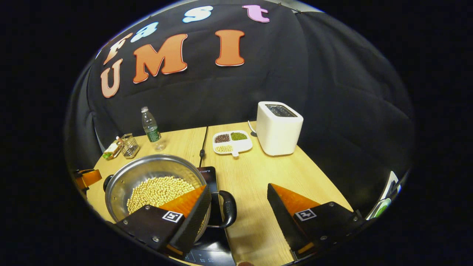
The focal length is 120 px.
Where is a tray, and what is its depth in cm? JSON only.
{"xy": [232, 142], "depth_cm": 47.5}
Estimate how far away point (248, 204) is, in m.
0.25
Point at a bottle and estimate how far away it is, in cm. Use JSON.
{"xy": [150, 129], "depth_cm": 40.2}
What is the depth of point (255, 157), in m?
0.41
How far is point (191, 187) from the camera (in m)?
0.23
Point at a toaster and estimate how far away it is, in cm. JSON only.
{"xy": [279, 127], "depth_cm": 34.1}
